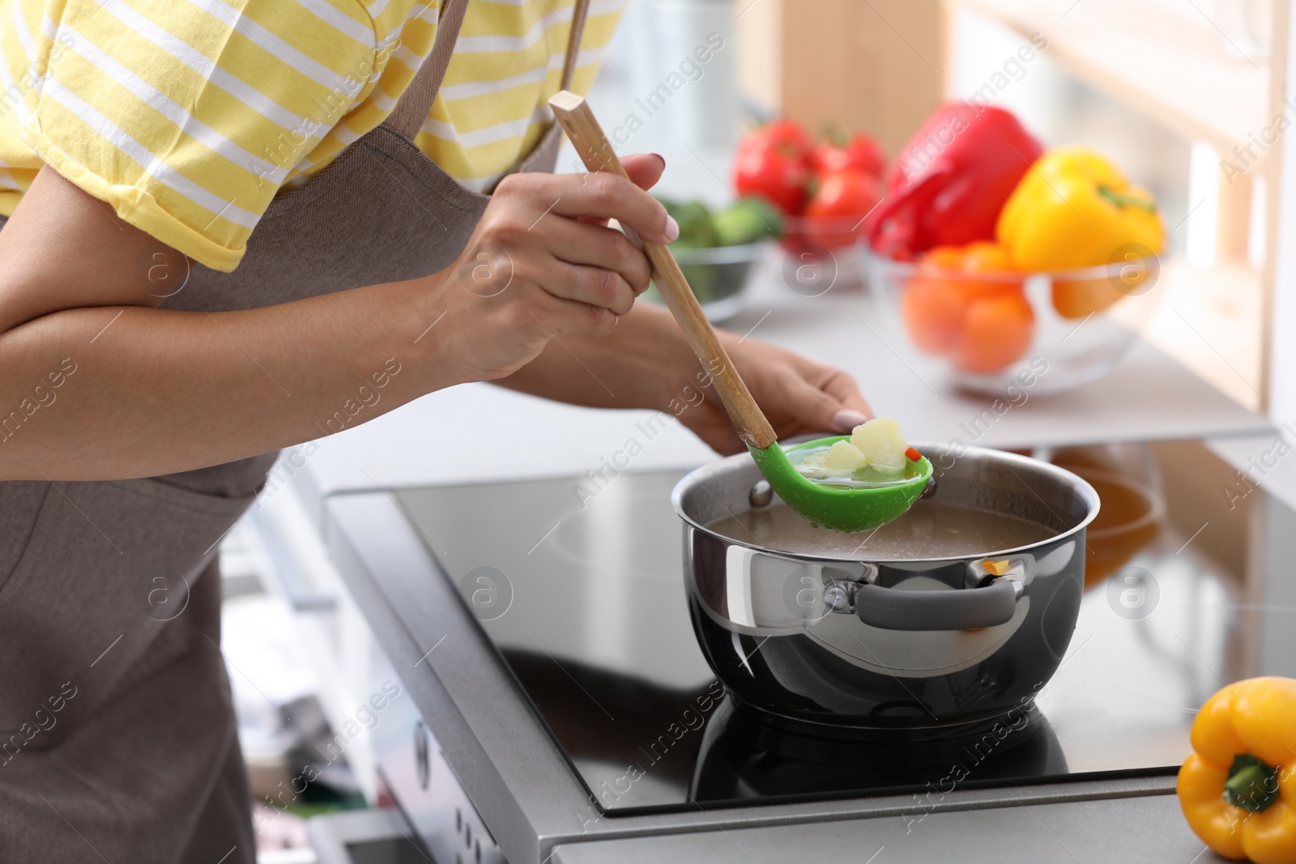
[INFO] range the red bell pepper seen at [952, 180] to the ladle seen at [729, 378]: 588 millimetres
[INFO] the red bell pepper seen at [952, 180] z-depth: 1599 millimetres
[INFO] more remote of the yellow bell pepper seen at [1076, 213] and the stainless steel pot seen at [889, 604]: The yellow bell pepper
